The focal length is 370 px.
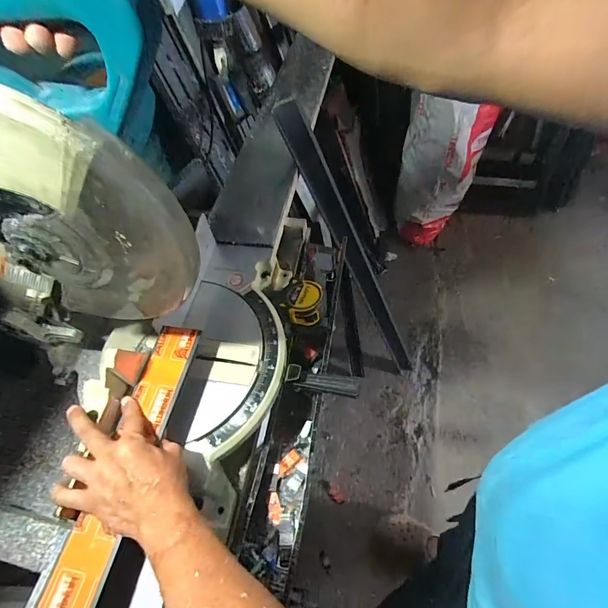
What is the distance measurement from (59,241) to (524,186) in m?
2.062

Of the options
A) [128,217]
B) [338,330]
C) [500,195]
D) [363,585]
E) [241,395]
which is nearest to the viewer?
[128,217]

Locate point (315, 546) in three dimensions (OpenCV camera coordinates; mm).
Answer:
(36, 751, 1147)

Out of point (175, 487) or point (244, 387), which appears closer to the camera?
point (175, 487)

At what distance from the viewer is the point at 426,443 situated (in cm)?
130.8

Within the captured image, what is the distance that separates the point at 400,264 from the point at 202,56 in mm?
1146

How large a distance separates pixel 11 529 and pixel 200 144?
1015 mm

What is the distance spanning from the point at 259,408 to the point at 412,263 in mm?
1410

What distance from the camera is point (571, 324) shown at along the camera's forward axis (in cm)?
158.0

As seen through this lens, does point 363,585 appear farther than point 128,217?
Yes

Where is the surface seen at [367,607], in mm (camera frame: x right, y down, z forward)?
(177, 847, 1032)

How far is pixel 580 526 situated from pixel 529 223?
1889mm

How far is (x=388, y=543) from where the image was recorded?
1.148 meters

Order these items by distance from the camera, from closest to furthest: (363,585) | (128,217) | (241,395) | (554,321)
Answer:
(128,217) < (241,395) < (363,585) < (554,321)

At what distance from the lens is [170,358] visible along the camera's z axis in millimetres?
498

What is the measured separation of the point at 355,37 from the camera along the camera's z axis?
0.668ft

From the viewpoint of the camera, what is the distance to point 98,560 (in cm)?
37.6

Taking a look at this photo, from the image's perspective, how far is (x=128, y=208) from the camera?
0.283m

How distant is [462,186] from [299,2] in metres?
1.582

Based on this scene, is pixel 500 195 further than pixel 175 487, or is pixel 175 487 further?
pixel 500 195

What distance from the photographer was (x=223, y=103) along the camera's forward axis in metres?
1.186

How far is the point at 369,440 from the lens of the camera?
1317mm

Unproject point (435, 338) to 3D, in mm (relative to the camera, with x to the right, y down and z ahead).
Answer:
(533, 138, 1503)
